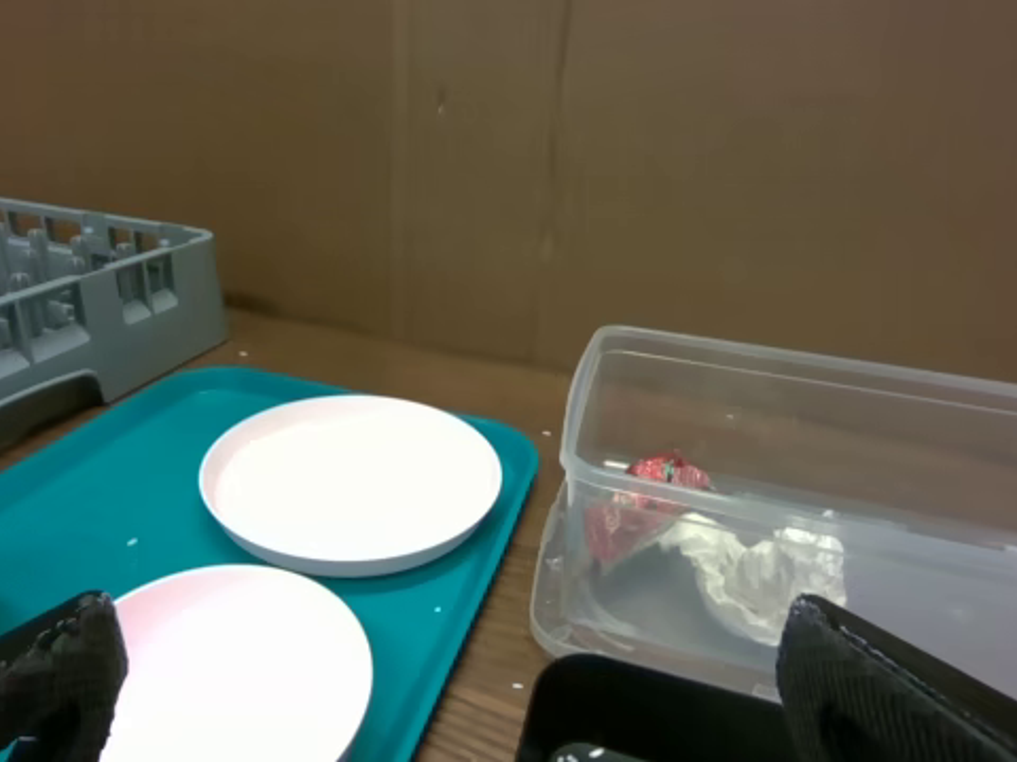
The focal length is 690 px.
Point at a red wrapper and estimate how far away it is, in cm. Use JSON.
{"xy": [630, 519], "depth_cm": 30.1}
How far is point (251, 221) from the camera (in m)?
0.698
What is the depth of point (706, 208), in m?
0.543
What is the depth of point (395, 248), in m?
0.652
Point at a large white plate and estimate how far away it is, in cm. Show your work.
Pixel: (348, 479)
Endpoints: (200, 485), (498, 485)
Apparent size = 498 - 200 = 298 px
Actual size ≈ 17.9 cm
Depth = focal length * actual size / apparent size = 690 * 17.9 / 298 = 41.4 cm
